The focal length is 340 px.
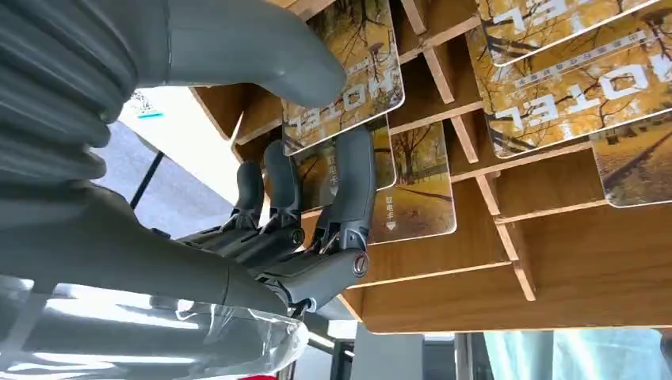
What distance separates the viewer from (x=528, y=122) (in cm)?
10.1

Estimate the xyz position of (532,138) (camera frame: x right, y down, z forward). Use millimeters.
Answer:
(57, -16, 100)

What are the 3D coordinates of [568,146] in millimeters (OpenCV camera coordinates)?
(77, -15, 113)

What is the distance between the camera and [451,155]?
5.60 inches

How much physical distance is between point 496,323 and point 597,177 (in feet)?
0.282

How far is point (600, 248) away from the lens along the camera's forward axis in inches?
6.52

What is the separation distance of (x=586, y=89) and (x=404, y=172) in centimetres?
6.9

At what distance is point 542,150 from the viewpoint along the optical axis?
11.8 cm

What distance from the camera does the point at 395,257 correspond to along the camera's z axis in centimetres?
19.4

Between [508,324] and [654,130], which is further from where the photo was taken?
[508,324]

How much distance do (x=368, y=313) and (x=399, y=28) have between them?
0.554 feet

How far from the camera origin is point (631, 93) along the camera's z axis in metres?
0.088

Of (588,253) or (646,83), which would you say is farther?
(588,253)

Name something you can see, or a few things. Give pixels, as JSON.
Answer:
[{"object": "hotel card", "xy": [345, 75]}]

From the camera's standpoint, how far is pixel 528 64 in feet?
0.344

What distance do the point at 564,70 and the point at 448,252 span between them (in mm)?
101

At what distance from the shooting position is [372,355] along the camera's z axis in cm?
98.5

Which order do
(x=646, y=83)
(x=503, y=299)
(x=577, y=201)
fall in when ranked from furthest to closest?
(x=503, y=299), (x=577, y=201), (x=646, y=83)
